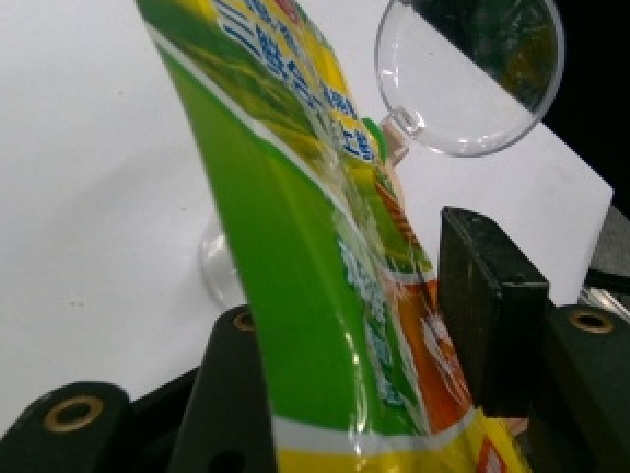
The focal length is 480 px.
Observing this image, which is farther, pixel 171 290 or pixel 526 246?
pixel 526 246

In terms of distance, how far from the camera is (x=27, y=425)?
0.192ft

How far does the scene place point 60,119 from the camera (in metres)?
0.276

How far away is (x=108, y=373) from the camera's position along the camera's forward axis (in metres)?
0.230

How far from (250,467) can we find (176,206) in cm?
24.3

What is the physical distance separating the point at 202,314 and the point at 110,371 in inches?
2.02

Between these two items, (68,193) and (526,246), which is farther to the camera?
(526,246)

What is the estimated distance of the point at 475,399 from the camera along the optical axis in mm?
81

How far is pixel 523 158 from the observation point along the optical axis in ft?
1.365

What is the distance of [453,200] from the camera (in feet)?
1.193

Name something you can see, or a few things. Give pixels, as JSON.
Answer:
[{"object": "pouch", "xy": [316, 261]}]

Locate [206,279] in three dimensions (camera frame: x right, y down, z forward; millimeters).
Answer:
(-59, 24, 267)

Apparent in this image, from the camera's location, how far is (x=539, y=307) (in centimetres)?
7.4

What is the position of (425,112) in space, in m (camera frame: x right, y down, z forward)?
(0.050, -0.056, 0.213)

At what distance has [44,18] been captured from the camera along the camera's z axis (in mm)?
300

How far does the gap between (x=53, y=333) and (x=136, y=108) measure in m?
0.142

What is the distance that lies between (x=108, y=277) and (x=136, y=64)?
0.144 m

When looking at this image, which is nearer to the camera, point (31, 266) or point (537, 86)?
point (537, 86)
